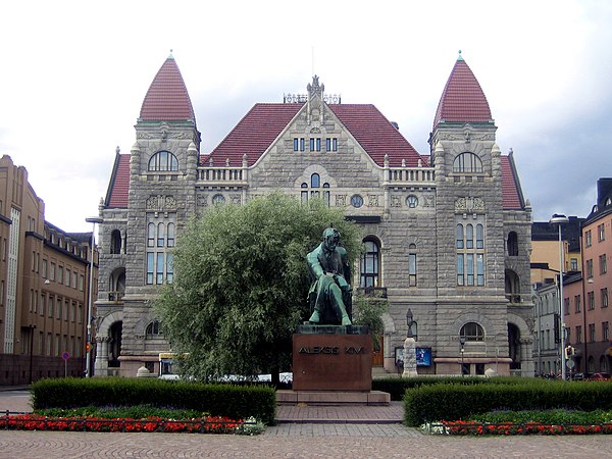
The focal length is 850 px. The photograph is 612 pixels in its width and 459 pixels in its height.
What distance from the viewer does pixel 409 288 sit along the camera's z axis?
6169cm

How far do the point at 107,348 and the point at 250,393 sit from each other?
46.1m

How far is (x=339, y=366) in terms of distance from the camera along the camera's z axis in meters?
25.9

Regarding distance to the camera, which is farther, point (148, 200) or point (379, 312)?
point (148, 200)

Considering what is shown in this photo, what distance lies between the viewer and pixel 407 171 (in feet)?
207

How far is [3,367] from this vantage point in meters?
64.6

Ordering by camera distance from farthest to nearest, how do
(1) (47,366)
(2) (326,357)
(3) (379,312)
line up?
1. (1) (47,366)
2. (3) (379,312)
3. (2) (326,357)

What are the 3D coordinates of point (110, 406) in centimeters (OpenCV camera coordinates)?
(-513, 465, 2245)

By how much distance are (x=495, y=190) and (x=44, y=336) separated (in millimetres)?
40582

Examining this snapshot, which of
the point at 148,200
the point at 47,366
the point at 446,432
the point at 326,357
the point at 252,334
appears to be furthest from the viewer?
the point at 47,366

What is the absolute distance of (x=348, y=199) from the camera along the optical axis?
6247 centimetres

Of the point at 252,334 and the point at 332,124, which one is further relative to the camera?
the point at 332,124

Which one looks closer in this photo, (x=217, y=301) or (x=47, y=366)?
(x=217, y=301)

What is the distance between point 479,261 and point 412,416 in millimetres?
41003

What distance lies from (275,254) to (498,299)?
90.9ft

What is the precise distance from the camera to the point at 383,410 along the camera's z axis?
83.3 feet

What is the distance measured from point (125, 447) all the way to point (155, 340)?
44743 millimetres

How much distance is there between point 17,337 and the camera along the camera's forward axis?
222 ft

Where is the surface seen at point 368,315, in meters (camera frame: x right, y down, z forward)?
(3.42, 4.70, 46.62)

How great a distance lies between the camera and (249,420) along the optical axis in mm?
21062

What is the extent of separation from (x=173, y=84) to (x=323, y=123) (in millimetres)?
11845

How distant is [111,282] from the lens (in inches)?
2638

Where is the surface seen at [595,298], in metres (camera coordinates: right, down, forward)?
(25.90, 6.17, 76.50)
